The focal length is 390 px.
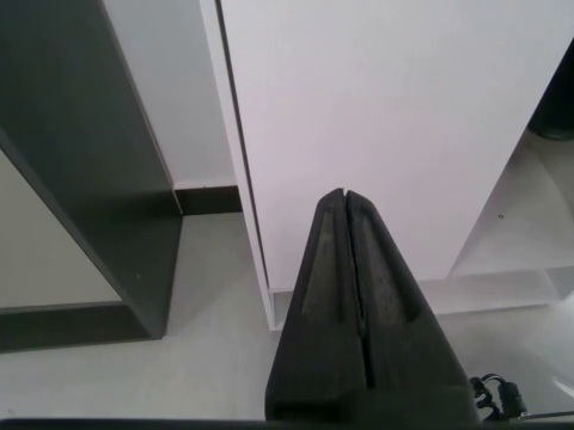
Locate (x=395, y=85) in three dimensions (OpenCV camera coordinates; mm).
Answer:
(82, -98, 290)

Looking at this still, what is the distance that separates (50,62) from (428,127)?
34.7 cm

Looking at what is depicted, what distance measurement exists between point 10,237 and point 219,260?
33.2 cm

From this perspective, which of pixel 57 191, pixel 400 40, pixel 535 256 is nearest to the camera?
pixel 400 40

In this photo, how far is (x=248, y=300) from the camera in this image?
0.63 m

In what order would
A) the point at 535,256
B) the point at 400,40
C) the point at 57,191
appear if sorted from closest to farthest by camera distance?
1. the point at 400,40
2. the point at 57,191
3. the point at 535,256

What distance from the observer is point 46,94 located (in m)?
0.36

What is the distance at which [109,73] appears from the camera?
1.612 ft

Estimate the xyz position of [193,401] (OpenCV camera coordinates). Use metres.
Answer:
(-0.127, 0.255, 0.536)

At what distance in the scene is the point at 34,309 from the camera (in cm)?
49.9

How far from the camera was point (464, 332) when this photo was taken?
0.58 m

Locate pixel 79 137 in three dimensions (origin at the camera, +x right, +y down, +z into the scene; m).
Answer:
(-0.212, -0.079, 0.414)

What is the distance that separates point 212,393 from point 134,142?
36.2 cm

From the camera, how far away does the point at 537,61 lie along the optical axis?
0.28 meters

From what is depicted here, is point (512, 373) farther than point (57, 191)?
Yes

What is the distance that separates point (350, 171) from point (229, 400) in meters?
0.37

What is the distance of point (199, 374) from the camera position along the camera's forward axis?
22.01 inches

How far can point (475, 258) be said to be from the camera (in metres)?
0.51

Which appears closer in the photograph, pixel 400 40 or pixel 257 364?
pixel 400 40

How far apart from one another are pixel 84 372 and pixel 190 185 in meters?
0.33

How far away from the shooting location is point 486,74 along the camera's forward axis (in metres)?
0.29

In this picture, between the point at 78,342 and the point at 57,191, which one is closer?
the point at 57,191

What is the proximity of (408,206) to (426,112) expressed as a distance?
0.378 ft
